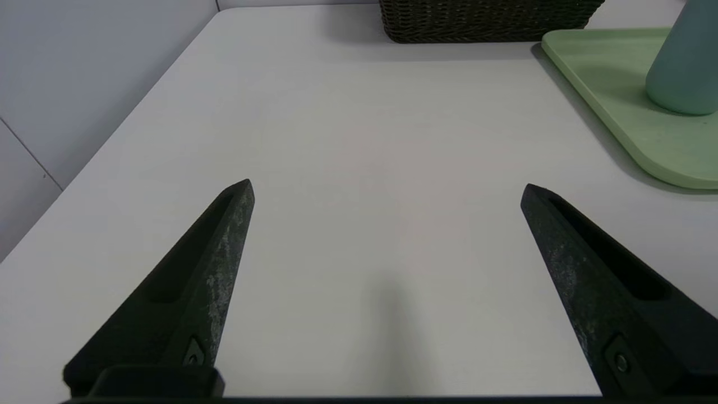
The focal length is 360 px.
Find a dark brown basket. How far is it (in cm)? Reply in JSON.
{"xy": [419, 20], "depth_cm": 41.1}
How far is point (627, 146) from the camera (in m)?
0.273
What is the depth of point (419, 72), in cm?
38.3
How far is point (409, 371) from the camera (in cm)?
16.8
